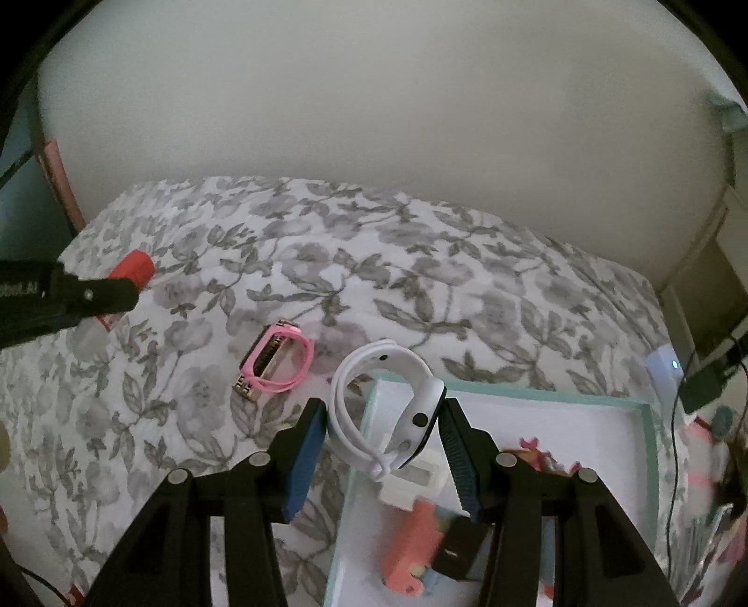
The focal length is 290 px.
Relative to the camera, the white smartwatch sits at a depth of 105 mm.
The real width of the white smartwatch is roughly 45 mm.
